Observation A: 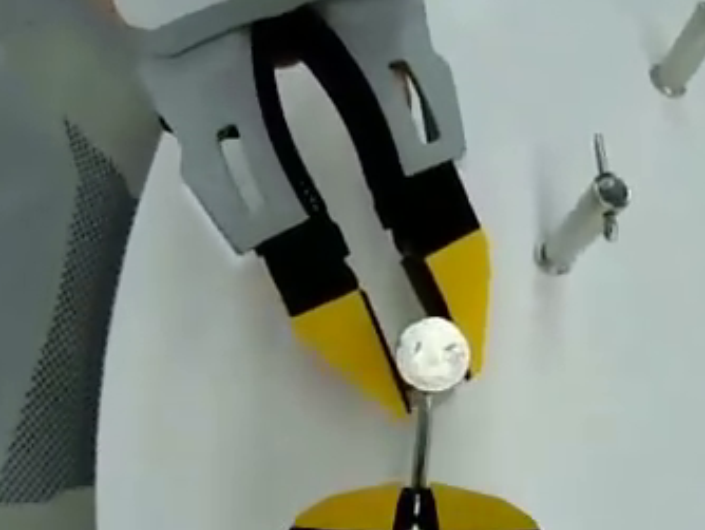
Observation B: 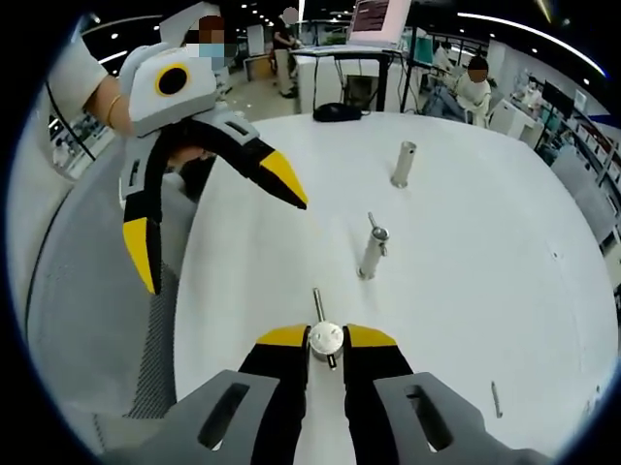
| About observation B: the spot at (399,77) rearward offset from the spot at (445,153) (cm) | 104.8 |
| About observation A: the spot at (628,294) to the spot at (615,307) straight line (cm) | 0.9 |
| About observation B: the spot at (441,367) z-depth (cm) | 13.3 |
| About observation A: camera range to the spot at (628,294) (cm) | 17.0 |
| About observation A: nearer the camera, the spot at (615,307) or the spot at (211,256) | spot at (615,307) |
